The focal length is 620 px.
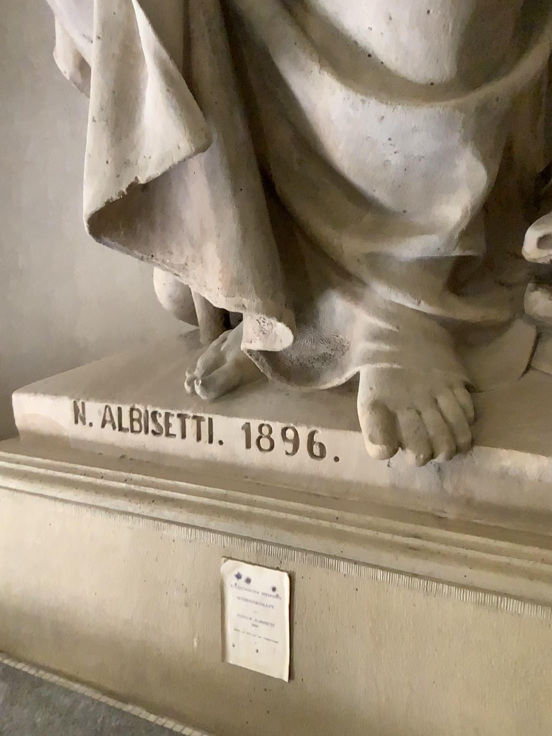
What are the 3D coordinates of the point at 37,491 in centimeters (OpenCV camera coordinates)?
(-54, 28, 138)

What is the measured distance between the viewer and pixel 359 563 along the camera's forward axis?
1.03m

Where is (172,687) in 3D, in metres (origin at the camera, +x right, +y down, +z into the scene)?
(-0.21, 0.66, 1.26)

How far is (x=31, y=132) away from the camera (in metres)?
2.18

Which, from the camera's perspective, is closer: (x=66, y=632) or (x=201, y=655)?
(x=201, y=655)

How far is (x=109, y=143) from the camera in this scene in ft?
3.25

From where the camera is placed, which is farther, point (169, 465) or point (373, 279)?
point (169, 465)

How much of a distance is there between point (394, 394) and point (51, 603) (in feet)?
3.05

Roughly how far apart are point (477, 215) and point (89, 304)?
1.61 metres

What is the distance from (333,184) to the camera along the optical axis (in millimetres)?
1111

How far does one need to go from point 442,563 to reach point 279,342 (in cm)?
46

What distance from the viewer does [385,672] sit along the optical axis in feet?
3.40

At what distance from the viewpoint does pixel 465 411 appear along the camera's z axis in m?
1.05

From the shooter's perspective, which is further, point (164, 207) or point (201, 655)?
point (201, 655)

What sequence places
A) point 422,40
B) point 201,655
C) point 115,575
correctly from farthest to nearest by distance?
point 115,575 → point 201,655 → point 422,40

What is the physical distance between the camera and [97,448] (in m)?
1.39

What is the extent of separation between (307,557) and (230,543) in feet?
0.52

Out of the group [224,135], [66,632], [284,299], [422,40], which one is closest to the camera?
[422,40]

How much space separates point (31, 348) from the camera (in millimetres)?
2283

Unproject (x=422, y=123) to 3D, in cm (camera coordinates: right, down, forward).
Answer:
(21, -36, 91)

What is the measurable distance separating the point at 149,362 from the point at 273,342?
18.1 inches

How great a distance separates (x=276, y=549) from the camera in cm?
111

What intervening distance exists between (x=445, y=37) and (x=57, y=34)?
82 centimetres
